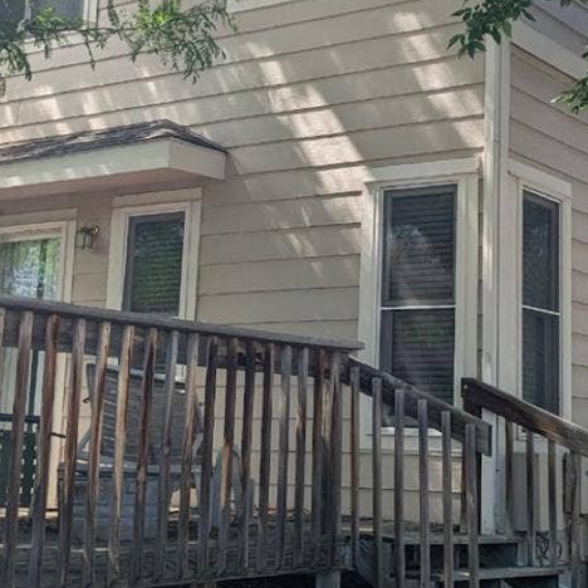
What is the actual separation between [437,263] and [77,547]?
302 cm

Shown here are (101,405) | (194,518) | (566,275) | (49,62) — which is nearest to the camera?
(101,405)

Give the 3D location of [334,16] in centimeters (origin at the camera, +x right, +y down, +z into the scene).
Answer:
(28, -193, 870)

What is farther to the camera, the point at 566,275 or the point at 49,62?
the point at 49,62

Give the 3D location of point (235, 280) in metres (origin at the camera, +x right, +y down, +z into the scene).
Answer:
(-0.41, -0.10, 8.88)

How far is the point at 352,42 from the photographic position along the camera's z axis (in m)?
8.58

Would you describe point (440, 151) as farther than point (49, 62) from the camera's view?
No

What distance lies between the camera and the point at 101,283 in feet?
31.4

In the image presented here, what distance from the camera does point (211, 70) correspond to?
30.3 ft

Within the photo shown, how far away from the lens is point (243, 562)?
6.06 metres

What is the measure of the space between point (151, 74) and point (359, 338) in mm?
2865

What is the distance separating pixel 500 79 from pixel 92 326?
3.58 metres

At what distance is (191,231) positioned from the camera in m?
9.16

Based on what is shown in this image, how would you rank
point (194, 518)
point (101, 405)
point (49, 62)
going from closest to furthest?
point (101, 405)
point (194, 518)
point (49, 62)

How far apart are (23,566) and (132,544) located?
0.49 m

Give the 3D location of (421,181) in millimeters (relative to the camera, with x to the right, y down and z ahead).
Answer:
(820, -724, 8052)

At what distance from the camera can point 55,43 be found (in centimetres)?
1011

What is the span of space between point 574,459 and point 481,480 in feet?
1.96

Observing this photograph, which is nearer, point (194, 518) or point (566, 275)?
point (194, 518)

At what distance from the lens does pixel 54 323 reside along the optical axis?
516 cm

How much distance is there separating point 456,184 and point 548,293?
3.67 feet

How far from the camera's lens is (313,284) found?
8471mm

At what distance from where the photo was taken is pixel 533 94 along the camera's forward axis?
27.1 ft
